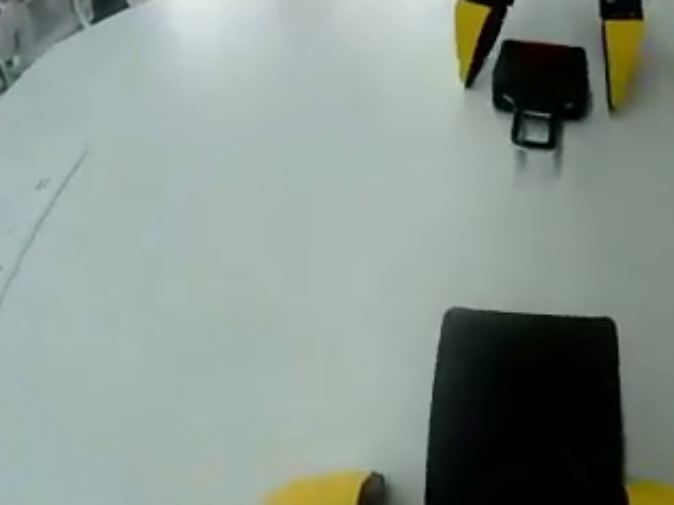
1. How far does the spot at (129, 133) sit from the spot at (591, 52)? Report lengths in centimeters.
33.5 cm
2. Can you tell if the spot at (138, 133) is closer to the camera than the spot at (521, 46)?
no
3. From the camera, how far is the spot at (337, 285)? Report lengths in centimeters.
17.5 cm
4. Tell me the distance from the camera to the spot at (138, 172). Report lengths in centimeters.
27.4 cm
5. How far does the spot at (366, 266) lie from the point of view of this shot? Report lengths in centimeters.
17.7 cm
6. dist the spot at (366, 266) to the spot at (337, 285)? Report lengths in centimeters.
1.4 cm
